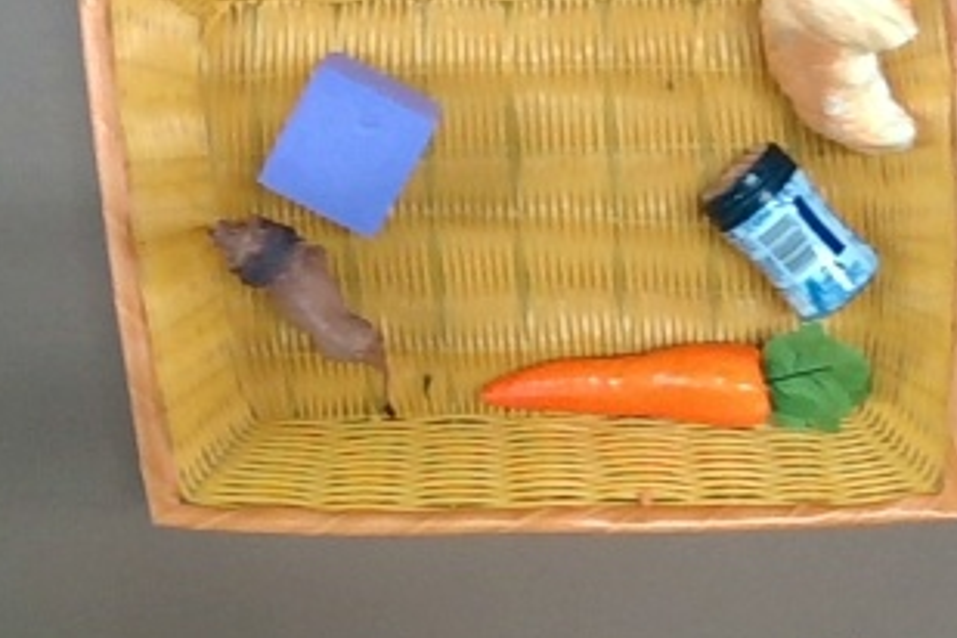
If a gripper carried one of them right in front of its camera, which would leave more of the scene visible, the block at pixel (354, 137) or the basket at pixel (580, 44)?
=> the block
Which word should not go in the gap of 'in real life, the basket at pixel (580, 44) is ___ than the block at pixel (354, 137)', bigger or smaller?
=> smaller
